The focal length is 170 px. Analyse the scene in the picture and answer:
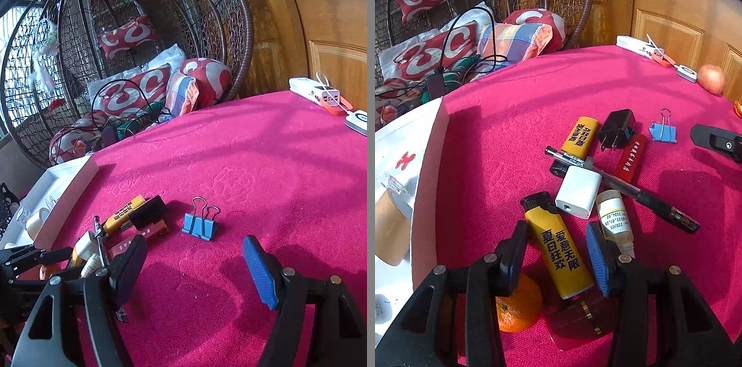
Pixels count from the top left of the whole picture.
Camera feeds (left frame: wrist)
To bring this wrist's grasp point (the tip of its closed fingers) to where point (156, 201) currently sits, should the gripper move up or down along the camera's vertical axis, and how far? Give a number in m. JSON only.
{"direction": "up", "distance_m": 0.023}

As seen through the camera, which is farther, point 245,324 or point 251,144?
point 251,144

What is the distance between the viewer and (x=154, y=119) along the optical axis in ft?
2.055

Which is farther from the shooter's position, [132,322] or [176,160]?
[176,160]

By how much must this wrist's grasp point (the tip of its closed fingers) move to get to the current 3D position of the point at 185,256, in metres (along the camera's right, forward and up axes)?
(-0.008, 0.028, -0.027)

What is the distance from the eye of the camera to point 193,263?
148 millimetres

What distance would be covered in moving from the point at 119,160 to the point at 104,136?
0.160 m

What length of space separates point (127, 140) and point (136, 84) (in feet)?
1.586

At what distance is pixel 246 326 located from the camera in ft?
0.295

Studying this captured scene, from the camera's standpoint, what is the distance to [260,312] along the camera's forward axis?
0.309 feet

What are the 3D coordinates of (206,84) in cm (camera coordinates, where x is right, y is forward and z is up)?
(5.2, 37.8, 24.4)

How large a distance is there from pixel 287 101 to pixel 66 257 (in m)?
0.528

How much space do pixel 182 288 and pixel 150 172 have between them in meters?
0.193

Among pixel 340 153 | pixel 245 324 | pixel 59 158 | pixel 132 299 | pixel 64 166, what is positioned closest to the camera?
pixel 245 324

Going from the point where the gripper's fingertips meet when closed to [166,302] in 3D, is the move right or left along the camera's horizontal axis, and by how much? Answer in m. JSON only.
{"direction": "left", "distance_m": 0.026}

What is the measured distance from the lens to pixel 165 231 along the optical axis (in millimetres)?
184

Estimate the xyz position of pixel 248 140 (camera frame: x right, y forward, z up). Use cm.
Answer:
(10.3, 25.7, 6.8)

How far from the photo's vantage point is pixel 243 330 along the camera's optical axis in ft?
0.289

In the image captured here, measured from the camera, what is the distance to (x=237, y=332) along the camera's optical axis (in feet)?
0.290

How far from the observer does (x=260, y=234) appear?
0.473ft

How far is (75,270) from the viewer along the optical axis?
0.149 m

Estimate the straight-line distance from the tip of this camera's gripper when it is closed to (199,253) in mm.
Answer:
35

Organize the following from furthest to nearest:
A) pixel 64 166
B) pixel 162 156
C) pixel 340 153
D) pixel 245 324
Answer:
pixel 64 166 > pixel 162 156 > pixel 340 153 > pixel 245 324

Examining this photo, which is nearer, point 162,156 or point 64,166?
point 162,156

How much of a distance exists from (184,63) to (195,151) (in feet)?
1.254

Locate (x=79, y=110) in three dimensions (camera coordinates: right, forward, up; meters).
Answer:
(-0.571, 0.767, 0.404)

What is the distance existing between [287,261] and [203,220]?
0.086 meters
